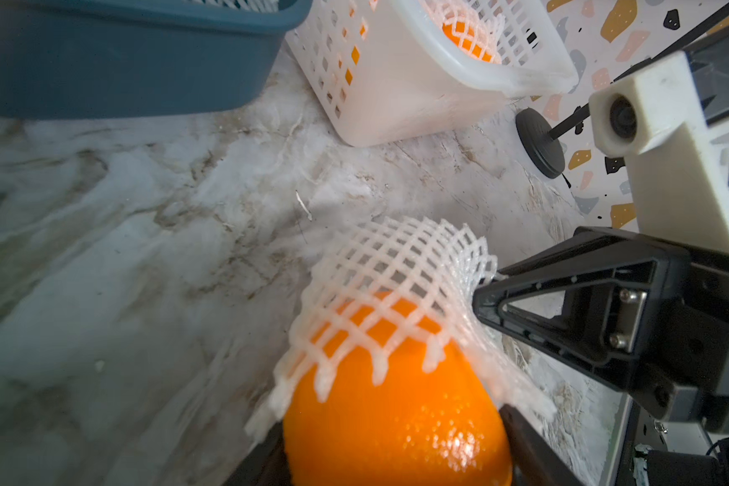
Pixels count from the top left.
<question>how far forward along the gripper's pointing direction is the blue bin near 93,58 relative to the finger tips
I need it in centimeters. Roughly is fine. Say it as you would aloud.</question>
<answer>Four centimetres.</answer>
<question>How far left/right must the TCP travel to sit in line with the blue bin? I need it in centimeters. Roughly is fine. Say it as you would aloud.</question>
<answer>Ten centimetres left.</answer>
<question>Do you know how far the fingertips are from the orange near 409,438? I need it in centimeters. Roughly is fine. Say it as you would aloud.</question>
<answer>Three centimetres.</answer>
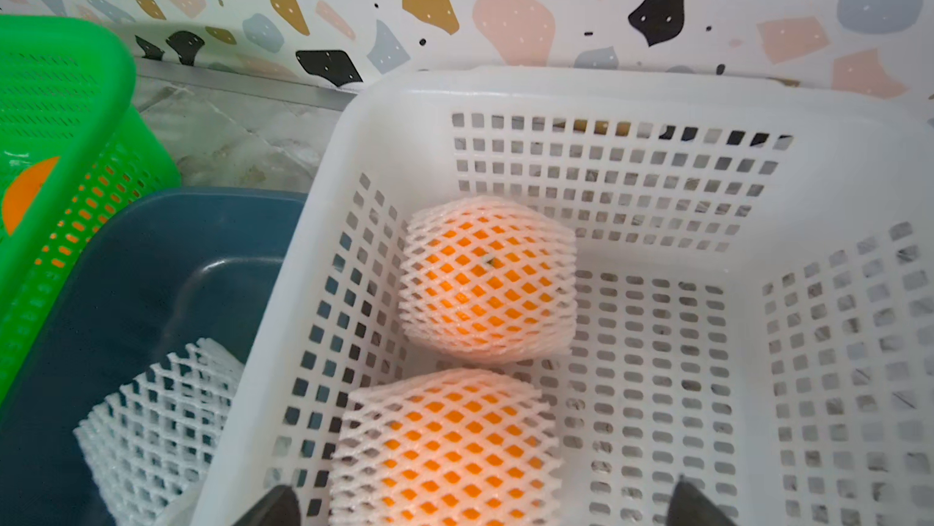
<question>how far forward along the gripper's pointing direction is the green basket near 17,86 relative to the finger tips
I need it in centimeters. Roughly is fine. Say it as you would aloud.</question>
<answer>Twenty-five centimetres.</answer>
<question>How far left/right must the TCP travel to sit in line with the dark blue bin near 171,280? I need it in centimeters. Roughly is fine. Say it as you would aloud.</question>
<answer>Twenty-one centimetres left.</answer>
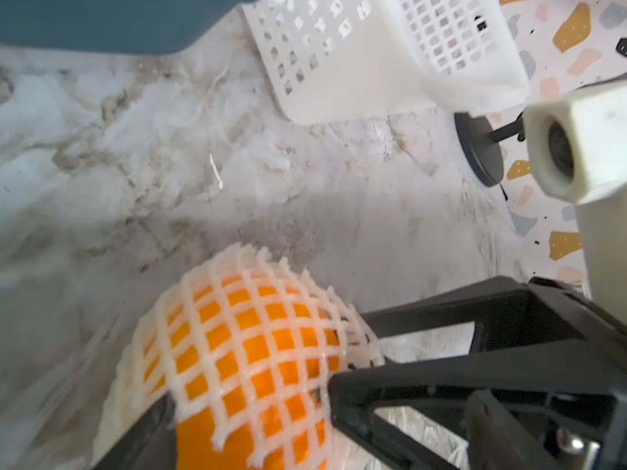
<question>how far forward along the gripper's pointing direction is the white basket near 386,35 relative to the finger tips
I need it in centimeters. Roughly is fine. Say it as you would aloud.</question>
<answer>Ten centimetres.</answer>
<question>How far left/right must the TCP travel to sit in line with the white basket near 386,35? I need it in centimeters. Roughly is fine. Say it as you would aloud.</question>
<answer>Three centimetres right.</answer>
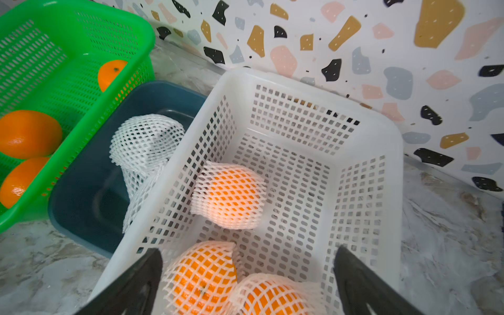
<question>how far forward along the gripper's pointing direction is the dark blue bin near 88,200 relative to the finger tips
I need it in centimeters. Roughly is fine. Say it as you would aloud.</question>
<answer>Fifteen centimetres.</answer>
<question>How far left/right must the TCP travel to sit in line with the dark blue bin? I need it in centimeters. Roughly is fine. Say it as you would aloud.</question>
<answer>Twenty-five centimetres left.</answer>
